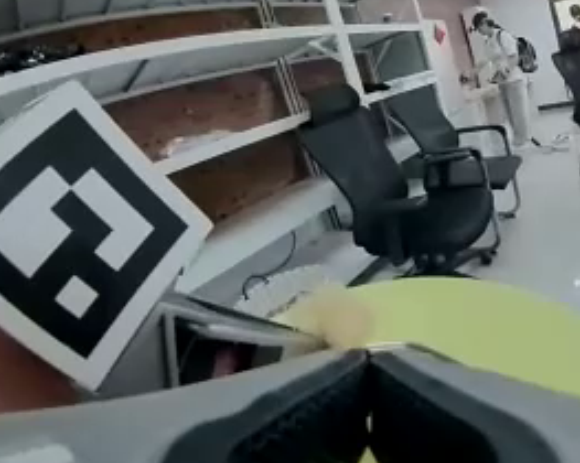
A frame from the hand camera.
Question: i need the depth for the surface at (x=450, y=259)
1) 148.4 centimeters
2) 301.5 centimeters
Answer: 1)

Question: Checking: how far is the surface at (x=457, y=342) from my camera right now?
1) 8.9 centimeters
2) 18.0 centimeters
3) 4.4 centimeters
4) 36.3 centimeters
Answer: 4)

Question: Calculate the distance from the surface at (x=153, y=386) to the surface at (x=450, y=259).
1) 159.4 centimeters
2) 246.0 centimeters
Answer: 1)

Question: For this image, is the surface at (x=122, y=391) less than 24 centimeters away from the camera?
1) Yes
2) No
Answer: 1)

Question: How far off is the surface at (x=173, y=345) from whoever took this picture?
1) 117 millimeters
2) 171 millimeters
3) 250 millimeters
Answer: 1)

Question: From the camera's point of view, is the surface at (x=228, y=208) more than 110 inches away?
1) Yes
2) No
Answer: 2)

